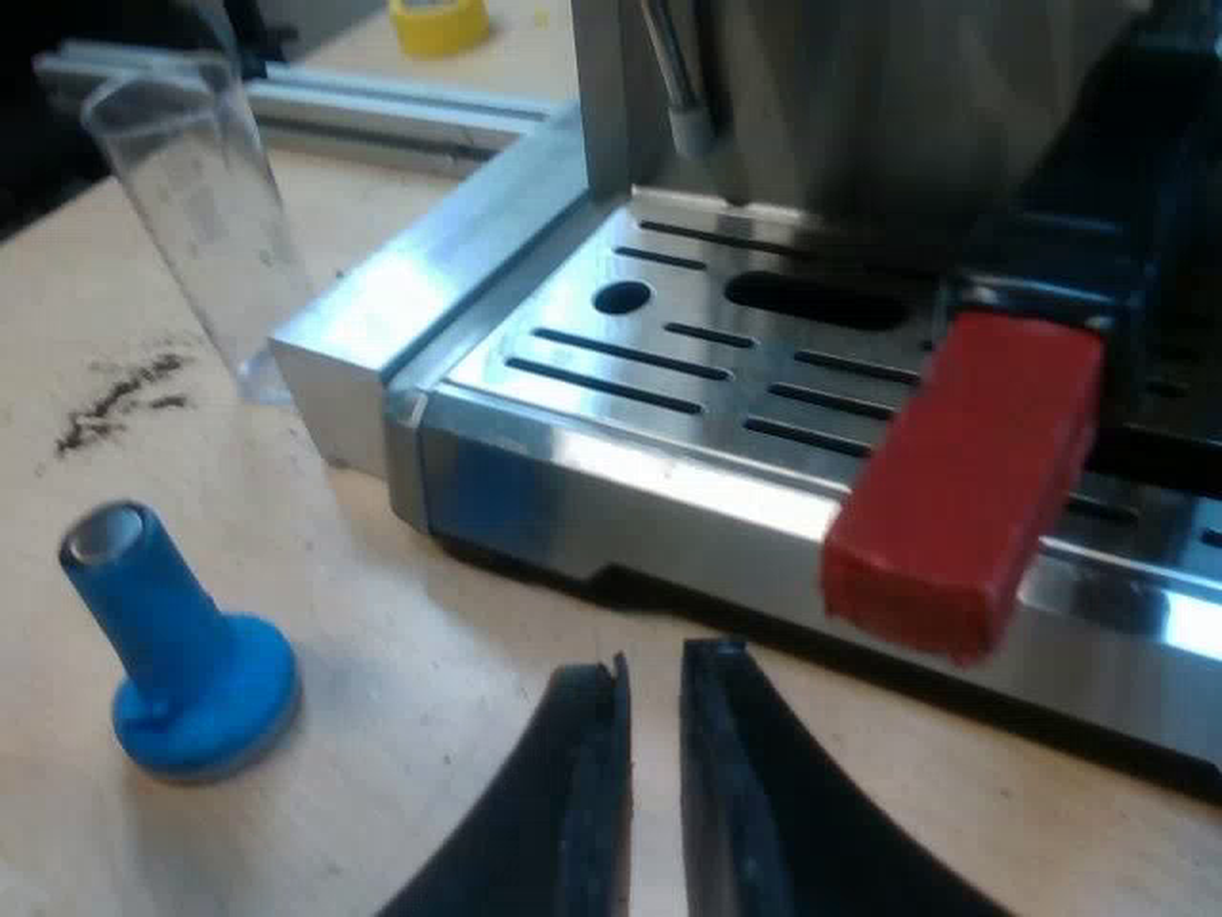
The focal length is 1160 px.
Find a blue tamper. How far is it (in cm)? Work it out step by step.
Pixel: (205, 698)
Opposite edges: (60, 556), (262, 748)
Apparent size = sqrt((262 - 60)^2 + (748 - 556)^2) = 279 px
Actual size ≈ 7.3 cm
Distance from the camera = focal length * actual size / apparent size = 1160 * 7.3 / 279 = 30.4 cm
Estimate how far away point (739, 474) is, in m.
0.291
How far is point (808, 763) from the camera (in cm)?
9.0
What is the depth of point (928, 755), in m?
0.287
